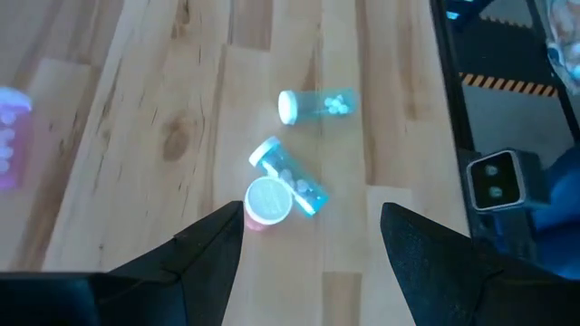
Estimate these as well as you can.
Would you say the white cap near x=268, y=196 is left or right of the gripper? left
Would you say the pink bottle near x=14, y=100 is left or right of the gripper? left
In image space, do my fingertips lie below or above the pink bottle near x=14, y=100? below
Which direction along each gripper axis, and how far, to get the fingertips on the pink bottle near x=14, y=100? left by 19.4 centimetres, up by 3.0 centimetres, forward by 9.9 centimetres
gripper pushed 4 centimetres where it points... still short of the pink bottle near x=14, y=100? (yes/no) yes
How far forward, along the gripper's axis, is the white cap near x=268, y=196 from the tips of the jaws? 5.1 centimetres
